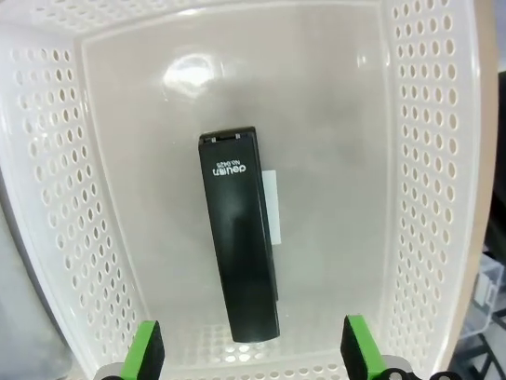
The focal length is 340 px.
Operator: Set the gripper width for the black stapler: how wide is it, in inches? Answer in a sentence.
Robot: Measured across, the black stapler comes to 1.1in.
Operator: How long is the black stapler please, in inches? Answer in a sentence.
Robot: The object referred to as the black stapler is roughly 4.6in long.
